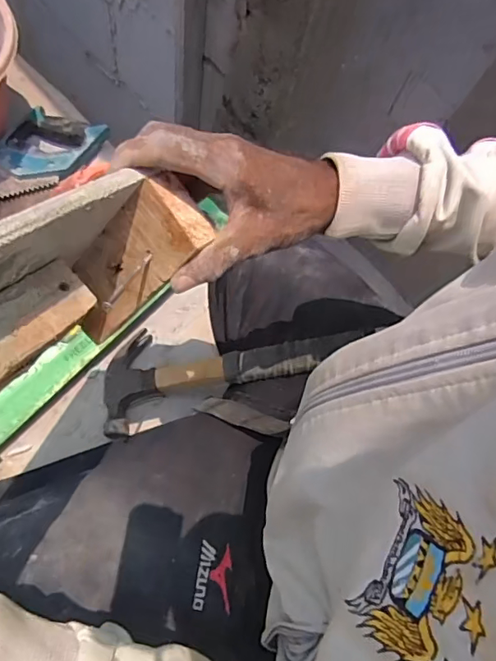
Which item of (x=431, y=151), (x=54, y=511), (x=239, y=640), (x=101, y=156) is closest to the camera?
(x=431, y=151)

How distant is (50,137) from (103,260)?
463mm

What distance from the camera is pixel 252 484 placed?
0.511 metres

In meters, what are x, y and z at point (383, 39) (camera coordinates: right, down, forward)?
(0.433, -0.956, 1.813)

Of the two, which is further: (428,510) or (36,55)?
(36,55)

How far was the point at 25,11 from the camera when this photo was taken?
39.89 inches

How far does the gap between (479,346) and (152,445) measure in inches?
15.63

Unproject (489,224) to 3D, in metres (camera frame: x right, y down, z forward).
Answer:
(0.169, -0.074, 0.394)

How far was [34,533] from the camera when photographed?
0.473 m

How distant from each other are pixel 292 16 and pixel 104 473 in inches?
19.91

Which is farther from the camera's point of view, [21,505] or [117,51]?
[117,51]

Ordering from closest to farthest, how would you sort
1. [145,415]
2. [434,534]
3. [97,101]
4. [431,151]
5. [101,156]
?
[434,534], [431,151], [145,415], [101,156], [97,101]

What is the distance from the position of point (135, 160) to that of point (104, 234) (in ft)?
0.209

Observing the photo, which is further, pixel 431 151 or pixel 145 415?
pixel 145 415

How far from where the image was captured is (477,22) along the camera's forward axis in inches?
65.51

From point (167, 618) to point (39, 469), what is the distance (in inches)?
8.88

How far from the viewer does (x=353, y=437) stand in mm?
285

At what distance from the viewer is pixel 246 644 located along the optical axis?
0.435 meters

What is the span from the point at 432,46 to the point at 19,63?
1484mm

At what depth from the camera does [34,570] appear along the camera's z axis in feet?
1.480

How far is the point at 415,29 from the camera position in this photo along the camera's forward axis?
177.5 centimetres

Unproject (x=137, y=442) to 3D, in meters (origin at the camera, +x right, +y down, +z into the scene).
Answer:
(-0.125, 0.125, 0.547)

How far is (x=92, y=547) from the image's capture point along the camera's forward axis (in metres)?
0.464
